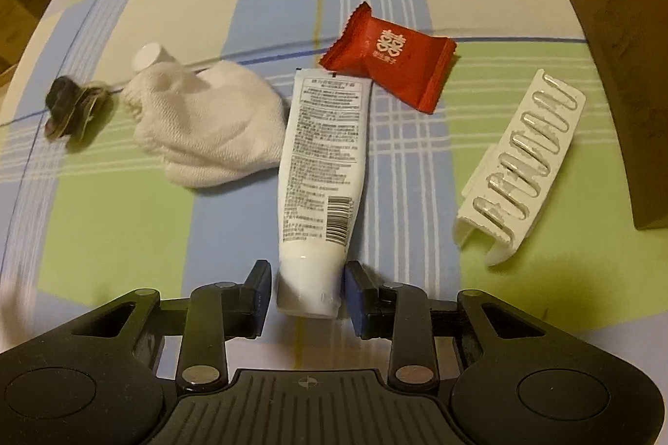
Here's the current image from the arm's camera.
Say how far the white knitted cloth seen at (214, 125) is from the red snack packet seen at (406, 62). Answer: 11 cm
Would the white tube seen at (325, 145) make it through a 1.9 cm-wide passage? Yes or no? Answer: no
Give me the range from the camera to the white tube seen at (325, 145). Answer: 18 cm
